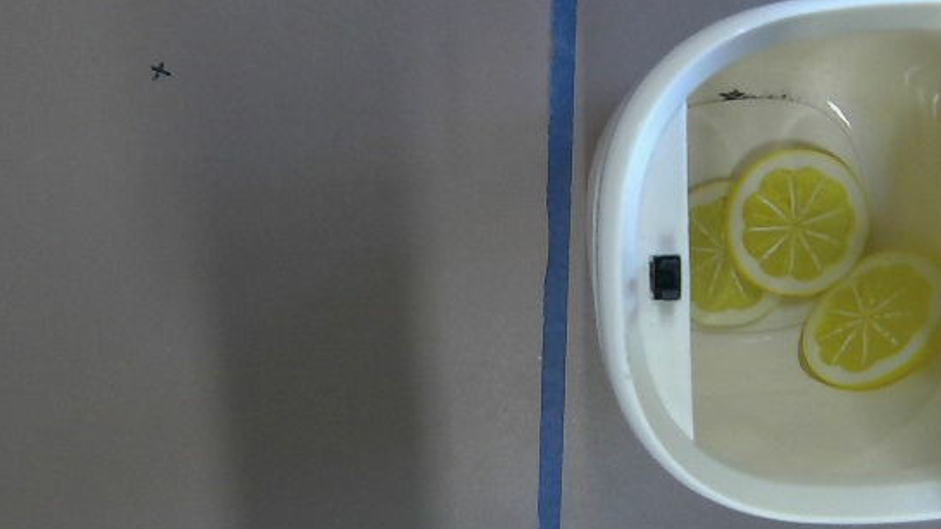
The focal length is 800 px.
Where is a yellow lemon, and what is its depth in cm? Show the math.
Location: (874, 328)
Edge pixels: (817, 376), (940, 270)
Size in the image = sqrt((940 - 817)**2 + (376 - 270)**2) = 162 px
Actual size ~ 6.0 cm
Depth = focal length * actual size / size in the image = 800 * 6.0 / 162 = 29.6 cm
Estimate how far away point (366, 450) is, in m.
0.352
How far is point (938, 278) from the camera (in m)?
0.290
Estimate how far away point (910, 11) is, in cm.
18.6
